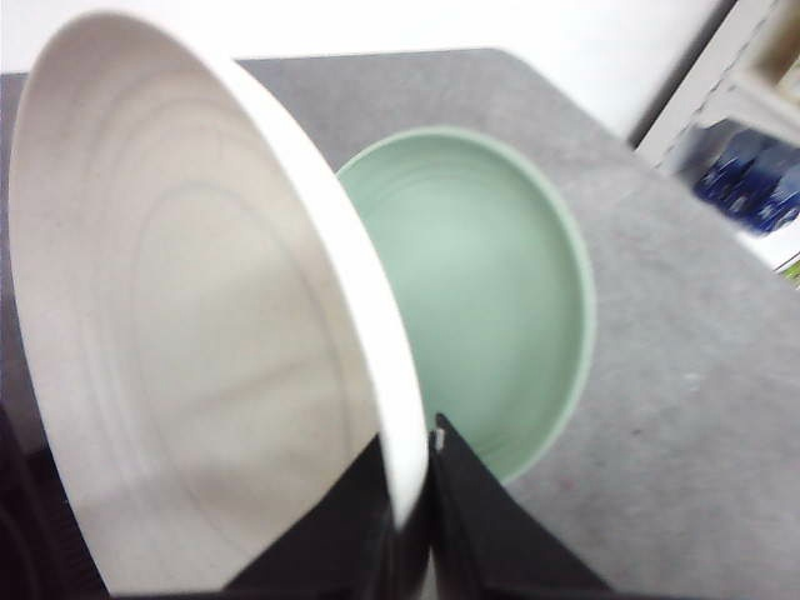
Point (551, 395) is 122 millimeters above the table.
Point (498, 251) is 142 millimeters above the table.
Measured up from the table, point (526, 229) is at 163 millimeters.
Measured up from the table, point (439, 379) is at 72 millimeters.
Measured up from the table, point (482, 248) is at 137 millimeters.
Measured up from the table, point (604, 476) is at 0 millimeters.
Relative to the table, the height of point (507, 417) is 93 millimeters.
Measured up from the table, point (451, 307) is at 101 millimeters.
